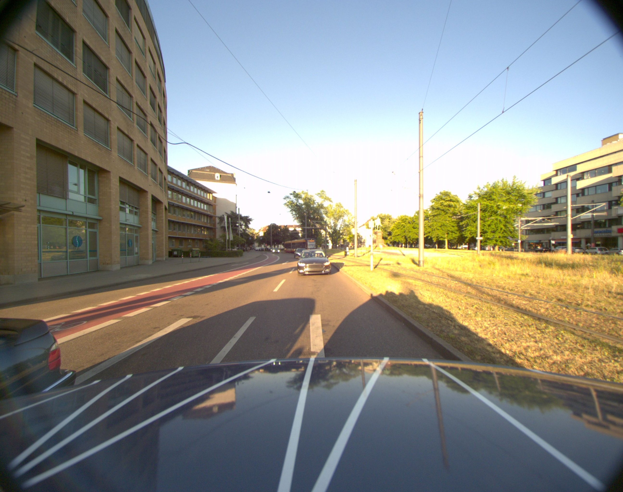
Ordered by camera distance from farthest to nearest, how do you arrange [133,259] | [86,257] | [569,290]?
[133,259], [86,257], [569,290]

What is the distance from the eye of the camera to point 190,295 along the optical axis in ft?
26.8

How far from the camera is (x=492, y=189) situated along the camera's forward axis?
4620cm

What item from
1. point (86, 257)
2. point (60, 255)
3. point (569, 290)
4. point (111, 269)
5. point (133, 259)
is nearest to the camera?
point (569, 290)

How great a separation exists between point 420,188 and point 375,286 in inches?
418

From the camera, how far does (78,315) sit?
6.00m

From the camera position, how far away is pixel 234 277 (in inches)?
521

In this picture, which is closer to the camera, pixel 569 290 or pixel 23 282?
pixel 569 290

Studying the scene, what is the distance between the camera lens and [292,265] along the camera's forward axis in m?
20.6

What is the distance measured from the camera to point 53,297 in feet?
26.7

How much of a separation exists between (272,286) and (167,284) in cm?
581

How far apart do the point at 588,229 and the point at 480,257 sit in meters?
55.0

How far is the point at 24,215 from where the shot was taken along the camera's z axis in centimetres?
979

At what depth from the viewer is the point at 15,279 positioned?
9.49 m

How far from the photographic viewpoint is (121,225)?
17315mm

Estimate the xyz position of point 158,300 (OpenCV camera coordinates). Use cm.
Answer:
(-527, 179, 748)

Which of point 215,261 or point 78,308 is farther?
point 215,261

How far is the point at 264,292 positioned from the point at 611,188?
7241 cm

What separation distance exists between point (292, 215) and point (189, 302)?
62588 millimetres

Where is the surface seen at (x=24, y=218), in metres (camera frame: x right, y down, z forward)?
(-12.90, -1.33, 9.80)

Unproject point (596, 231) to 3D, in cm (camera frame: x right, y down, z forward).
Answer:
(6440, -393, 4969)

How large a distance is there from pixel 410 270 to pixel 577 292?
26.3 ft

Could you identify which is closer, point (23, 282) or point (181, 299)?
point (181, 299)
